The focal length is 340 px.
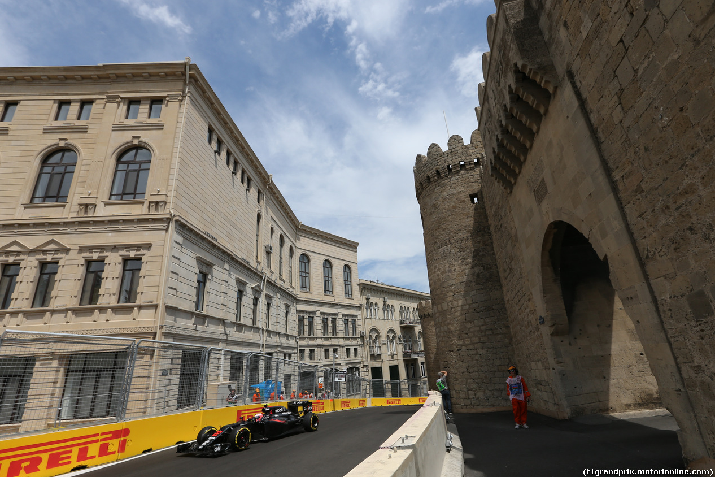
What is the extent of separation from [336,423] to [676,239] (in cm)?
1003

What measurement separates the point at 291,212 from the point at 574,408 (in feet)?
94.4

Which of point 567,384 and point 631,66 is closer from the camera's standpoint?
point 631,66

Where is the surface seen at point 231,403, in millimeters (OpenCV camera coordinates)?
(-3933, 5129, 10423)

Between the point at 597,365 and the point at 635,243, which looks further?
the point at 597,365

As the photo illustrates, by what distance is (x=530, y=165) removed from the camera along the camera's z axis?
8146 millimetres

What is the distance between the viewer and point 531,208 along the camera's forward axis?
8.43 meters

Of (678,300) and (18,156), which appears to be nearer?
(678,300)

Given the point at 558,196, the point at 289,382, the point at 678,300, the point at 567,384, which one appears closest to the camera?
the point at 678,300

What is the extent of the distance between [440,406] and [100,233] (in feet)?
50.1

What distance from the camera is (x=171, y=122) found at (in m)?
16.5

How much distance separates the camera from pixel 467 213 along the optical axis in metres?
14.5

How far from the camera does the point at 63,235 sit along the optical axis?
46.4 feet

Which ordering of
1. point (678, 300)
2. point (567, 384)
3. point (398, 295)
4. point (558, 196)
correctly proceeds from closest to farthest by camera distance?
point (678, 300)
point (558, 196)
point (567, 384)
point (398, 295)

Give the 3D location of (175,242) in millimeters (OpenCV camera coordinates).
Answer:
(-7975, 196, 14633)

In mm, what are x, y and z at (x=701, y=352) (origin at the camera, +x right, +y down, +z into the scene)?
(4010, 1336, 3927)

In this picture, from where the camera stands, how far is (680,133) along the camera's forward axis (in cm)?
393

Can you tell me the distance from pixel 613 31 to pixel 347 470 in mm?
7398

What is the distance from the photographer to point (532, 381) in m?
10.3

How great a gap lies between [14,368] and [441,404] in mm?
7390

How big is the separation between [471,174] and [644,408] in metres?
9.83

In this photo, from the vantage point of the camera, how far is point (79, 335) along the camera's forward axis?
601 centimetres

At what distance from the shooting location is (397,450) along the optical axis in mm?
2717
